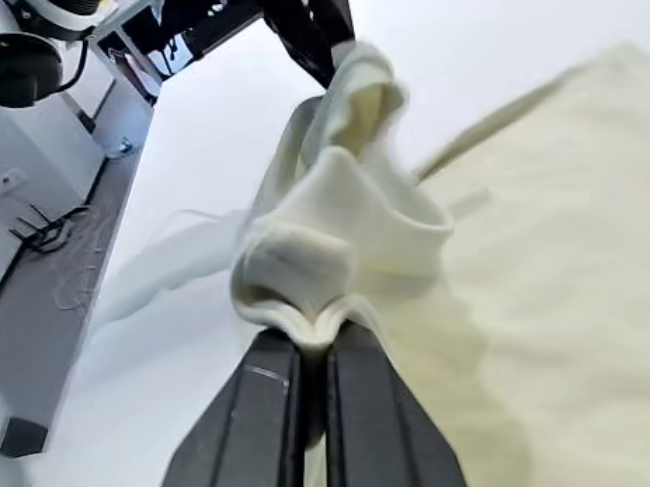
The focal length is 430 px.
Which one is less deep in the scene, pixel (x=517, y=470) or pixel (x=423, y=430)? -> pixel (x=423, y=430)
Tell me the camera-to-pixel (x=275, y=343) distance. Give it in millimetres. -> 77
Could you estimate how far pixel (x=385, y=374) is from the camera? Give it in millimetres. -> 69
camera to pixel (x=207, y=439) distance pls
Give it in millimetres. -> 60
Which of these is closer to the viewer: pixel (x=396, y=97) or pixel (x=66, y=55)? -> pixel (x=396, y=97)
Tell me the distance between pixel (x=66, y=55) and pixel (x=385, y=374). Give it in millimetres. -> 362
